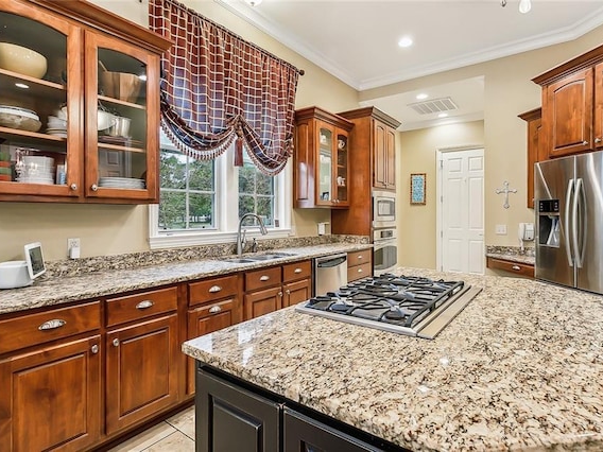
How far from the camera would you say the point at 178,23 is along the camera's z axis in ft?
8.92

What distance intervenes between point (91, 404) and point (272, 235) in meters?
2.23

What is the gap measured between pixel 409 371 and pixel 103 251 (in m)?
2.23

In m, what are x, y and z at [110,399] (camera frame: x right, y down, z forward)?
(-1.00, 0.91, 1.87)

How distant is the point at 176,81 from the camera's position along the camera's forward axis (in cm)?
268

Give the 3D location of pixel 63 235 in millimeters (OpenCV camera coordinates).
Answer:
(-1467, 56, 2198)

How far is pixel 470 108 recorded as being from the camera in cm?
534

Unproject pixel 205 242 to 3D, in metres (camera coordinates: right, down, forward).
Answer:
(-0.83, 0.14, 3.03)

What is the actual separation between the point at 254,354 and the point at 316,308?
1.47 feet

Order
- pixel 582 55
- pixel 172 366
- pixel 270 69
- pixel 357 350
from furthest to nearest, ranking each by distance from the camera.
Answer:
pixel 270 69, pixel 582 55, pixel 172 366, pixel 357 350

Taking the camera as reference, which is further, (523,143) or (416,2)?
(523,143)

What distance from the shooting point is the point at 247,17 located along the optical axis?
3.36 meters

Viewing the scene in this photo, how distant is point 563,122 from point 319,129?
2.29m

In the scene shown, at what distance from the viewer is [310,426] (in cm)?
77

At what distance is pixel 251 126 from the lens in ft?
10.9

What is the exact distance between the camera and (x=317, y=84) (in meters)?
4.38

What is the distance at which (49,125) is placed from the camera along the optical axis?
196cm

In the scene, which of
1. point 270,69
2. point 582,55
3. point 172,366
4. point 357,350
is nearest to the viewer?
point 357,350

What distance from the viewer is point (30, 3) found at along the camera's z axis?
71.9 inches

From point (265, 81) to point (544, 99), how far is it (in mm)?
2642

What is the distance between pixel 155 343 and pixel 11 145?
50.8 inches

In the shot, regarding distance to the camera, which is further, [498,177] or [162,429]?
[498,177]

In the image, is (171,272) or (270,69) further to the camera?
(270,69)
